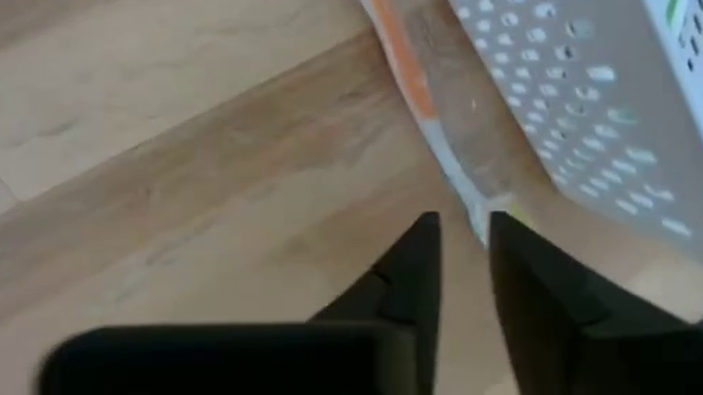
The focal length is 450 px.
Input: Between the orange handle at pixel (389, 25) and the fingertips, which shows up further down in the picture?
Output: the fingertips
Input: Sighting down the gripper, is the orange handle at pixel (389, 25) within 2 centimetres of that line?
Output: no
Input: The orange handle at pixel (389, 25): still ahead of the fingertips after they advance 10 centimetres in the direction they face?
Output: no
